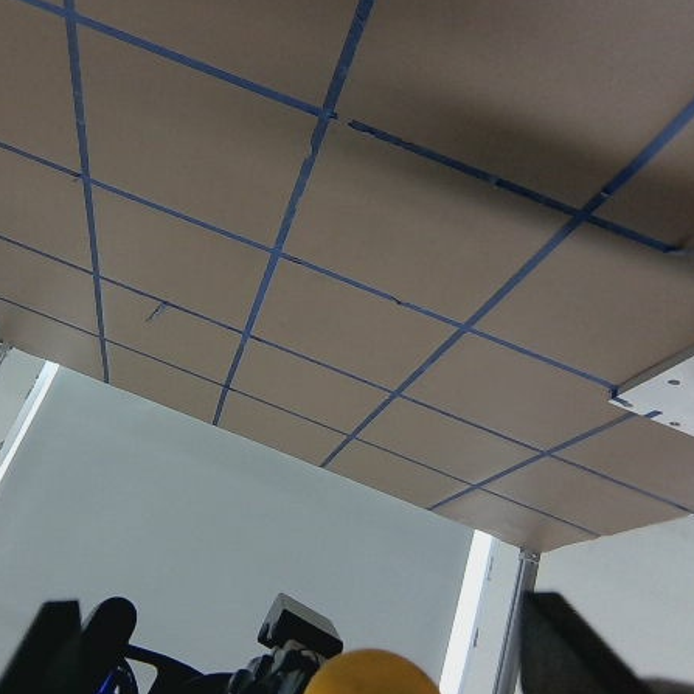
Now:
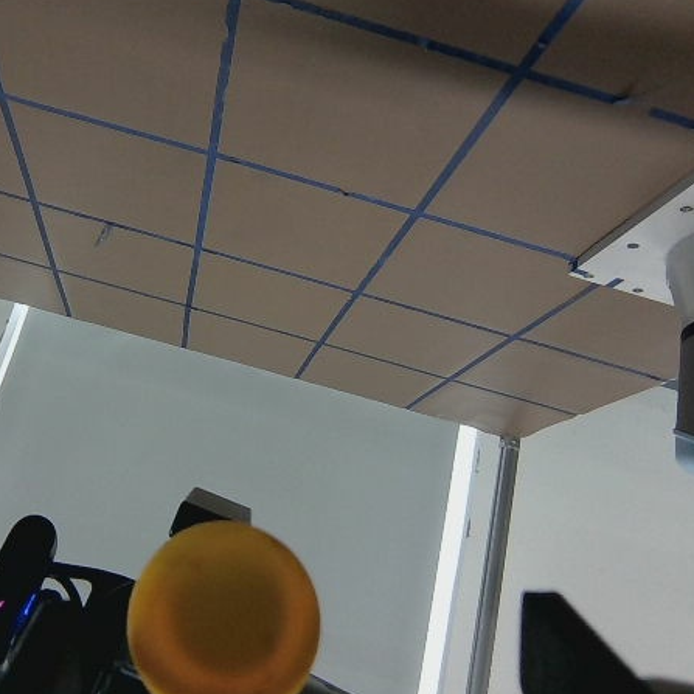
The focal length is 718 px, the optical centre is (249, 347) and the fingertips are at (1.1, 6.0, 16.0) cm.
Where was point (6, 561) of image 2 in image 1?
[91, 637]
